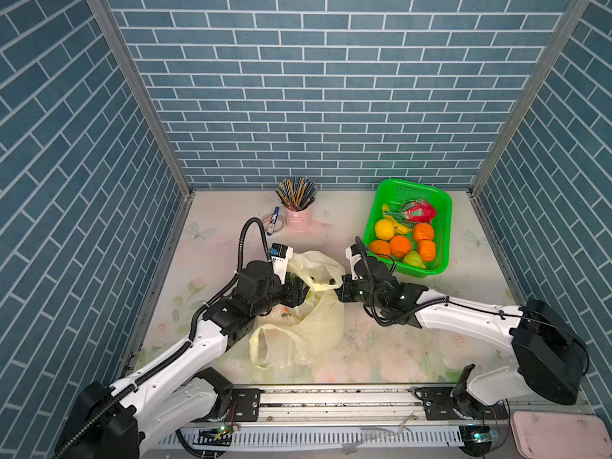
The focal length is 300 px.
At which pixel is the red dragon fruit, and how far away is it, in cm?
(415, 211), 106.5 cm
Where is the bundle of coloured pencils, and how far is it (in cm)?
(297, 194), 105.6 cm
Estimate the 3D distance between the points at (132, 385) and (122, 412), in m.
0.032
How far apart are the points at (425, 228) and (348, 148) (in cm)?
39.8
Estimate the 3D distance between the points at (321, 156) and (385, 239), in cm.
39.4
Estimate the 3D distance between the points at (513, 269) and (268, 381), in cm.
88.4
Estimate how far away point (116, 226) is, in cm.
84.2
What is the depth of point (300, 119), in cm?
102.0
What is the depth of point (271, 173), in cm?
121.0
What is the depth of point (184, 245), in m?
1.070
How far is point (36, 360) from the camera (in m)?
0.596
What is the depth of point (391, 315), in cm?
62.3
